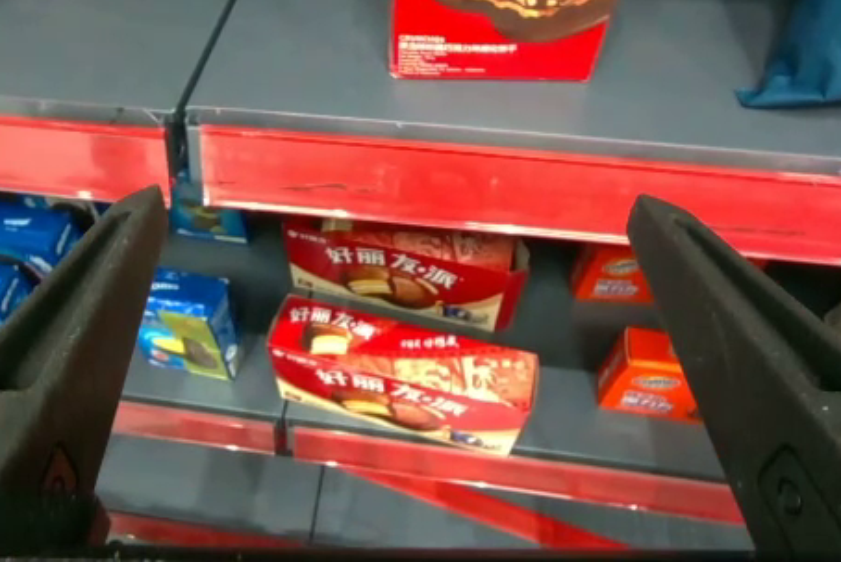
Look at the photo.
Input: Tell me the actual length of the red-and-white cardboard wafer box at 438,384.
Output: About 23.2 centimeters.
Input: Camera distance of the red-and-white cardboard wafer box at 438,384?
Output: About 51.6 centimeters.
